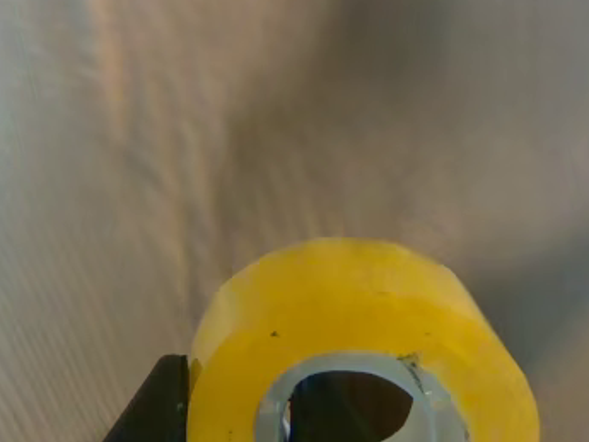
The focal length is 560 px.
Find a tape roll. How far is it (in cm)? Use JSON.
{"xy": [344, 302], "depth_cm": 7.7}
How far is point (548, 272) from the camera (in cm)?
31.6
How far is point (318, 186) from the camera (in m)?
0.26
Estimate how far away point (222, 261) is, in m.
0.25
